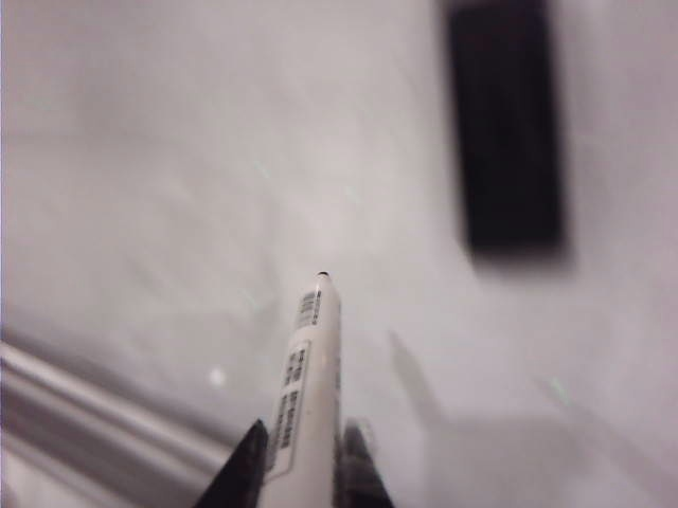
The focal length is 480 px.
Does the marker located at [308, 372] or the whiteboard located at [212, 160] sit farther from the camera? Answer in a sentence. I'd go with the whiteboard.
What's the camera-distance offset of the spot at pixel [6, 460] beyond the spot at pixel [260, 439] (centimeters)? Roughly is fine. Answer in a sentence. The spot at pixel [6, 460] is farther by 29 centimeters.
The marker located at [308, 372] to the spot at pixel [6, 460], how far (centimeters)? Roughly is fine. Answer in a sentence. My estimate is 41 centimeters.
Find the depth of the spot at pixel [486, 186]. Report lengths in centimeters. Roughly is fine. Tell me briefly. About 26 centimeters from the camera.
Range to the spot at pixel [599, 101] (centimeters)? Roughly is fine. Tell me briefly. 23 centimeters or so.
